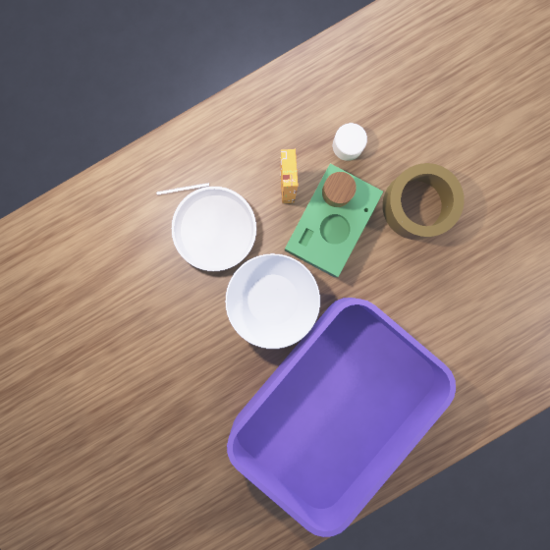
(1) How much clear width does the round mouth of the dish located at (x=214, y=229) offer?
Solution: 11.8 cm.
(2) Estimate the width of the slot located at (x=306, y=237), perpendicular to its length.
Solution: 1.3 cm.
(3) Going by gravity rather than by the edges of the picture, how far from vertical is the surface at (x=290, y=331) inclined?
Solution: 28 deg.
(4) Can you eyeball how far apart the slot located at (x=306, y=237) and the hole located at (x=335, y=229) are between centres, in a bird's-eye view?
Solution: 4.3 cm.
